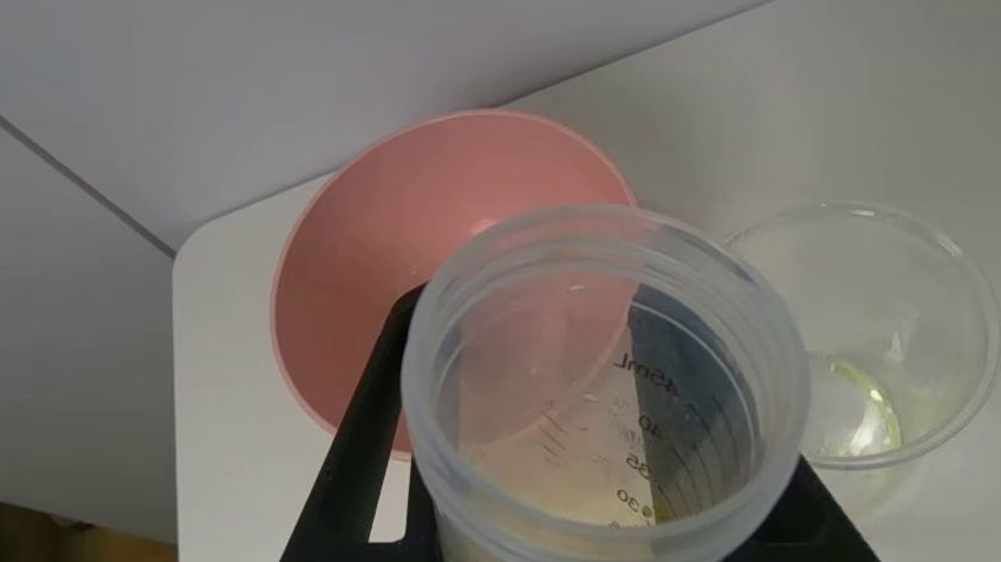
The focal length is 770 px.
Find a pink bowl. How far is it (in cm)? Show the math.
Pixel: (472, 168)
Edges: (275, 346), (566, 127)
Span in pixels = √((566 - 275)² + (346 - 127)²) = 364 px
True span ≈ 14.4 cm
Depth = focal length × true span / span in pixels = 770 × 14.4 / 364 = 30.5 cm
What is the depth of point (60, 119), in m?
0.350
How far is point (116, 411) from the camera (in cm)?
61.7
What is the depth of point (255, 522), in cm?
36.5
